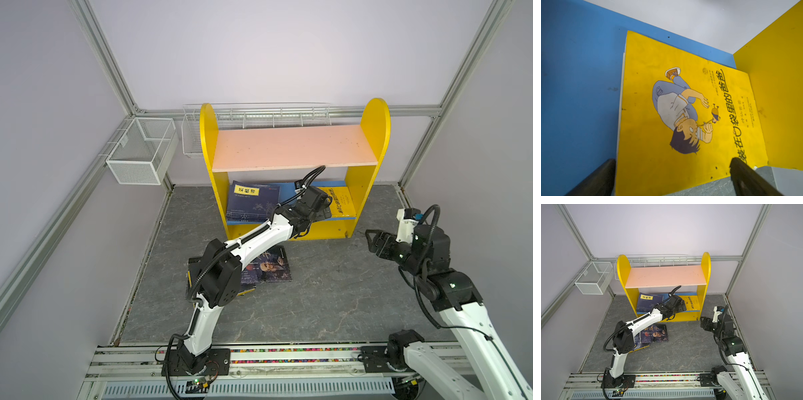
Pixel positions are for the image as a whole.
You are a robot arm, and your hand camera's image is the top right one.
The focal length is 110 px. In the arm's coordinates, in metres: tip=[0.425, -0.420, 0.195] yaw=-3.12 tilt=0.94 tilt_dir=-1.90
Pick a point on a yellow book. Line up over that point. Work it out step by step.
Yellow book: at (682, 105)
Spot straight below the gripper: (664, 165)
Error right in the picture ≈ 0.020 m
Error up in the picture ≈ 0.056 m
Picture right, in the arm's axes = (cos(yaw), sin(yaw)) = (cos(-3.12), sin(-3.12)) = (-1.000, -0.022)
Picture up, in the arm's axes = (-sin(yaw), cos(yaw)) = (0.022, -1.000)
Move = error right × picture right + error up × picture up = 0.020 × (-1.000, -0.022) + 0.056 × (0.022, -1.000) = (-0.019, -0.056) m
Goal = tip + move = (0.425, -0.420) + (-0.019, -0.056) = (0.406, -0.476) m
Length of the move = √((-0.019)² + (-0.056)²) = 0.059 m
Lined up already (within 0.02 m)? 0.059 ≥ 0.02, so no
